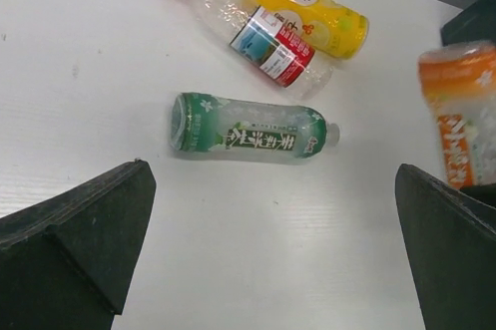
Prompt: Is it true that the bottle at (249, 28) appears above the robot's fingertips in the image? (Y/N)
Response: Y

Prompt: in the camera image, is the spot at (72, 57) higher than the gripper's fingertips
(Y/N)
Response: Y

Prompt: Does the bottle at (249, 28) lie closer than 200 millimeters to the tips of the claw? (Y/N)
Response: N

